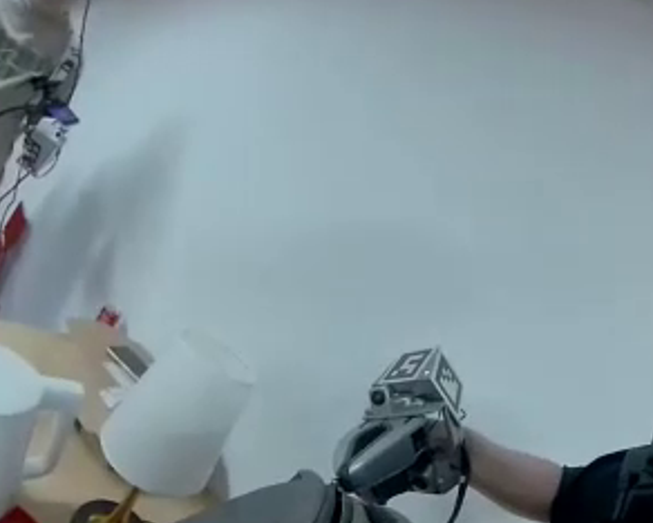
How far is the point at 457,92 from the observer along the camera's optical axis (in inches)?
33.81

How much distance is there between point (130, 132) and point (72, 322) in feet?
2.938

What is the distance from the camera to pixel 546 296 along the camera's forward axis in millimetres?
610

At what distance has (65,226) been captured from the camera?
4.153ft

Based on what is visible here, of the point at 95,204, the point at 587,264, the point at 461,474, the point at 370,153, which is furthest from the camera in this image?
the point at 95,204

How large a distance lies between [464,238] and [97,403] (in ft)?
2.692

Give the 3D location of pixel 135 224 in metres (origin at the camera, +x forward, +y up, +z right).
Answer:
(1.074, 0.148, -0.633)

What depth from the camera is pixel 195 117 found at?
117.1 centimetres

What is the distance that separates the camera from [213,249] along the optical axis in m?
0.910

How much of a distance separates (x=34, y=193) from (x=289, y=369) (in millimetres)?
1802

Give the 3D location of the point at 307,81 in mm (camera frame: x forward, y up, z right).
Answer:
(1045, 562, -58)

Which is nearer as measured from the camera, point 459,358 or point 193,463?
point 193,463

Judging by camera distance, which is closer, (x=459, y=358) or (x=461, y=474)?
(x=461, y=474)

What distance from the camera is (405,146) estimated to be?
0.838 meters

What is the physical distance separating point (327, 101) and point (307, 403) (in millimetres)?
825

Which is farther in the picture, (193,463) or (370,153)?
(370,153)

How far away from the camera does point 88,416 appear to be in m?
0.509

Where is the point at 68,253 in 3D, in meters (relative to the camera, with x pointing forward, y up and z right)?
(1.193, 0.085, -1.027)

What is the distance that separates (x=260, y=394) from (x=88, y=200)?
3.738 feet

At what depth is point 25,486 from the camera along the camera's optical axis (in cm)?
36.3

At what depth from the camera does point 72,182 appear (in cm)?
137.2

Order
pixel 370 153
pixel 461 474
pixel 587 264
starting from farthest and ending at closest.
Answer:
1. pixel 370 153
2. pixel 587 264
3. pixel 461 474

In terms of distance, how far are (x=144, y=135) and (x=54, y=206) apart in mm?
598
